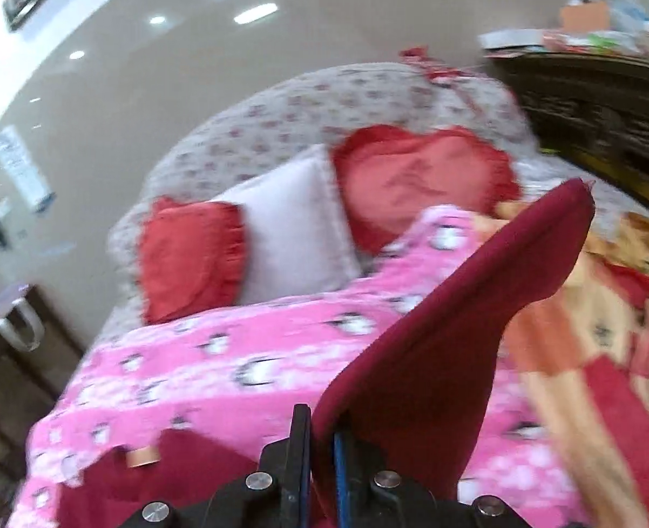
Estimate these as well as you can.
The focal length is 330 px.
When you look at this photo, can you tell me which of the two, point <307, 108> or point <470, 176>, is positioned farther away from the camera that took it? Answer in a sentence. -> That would be point <307, 108>.
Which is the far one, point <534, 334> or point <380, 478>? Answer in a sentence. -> That's point <534, 334>.
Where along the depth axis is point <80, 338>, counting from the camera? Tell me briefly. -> Somewhere near 155.7 centimetres.
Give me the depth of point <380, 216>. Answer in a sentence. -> The camera is 73.0 centimetres from point <380, 216>.
